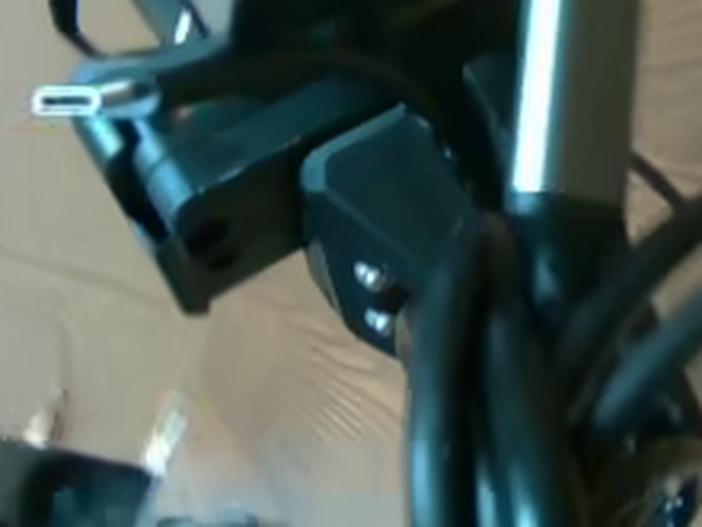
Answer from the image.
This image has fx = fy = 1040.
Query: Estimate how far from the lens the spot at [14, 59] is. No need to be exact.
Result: 92 cm
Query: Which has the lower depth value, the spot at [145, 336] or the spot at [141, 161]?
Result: the spot at [141, 161]
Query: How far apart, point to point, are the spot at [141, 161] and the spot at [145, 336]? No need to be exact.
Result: 85 cm
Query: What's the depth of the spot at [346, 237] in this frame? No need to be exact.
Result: 17 cm
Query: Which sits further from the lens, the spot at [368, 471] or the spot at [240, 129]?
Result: the spot at [368, 471]
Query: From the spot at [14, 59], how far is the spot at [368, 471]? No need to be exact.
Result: 50 cm
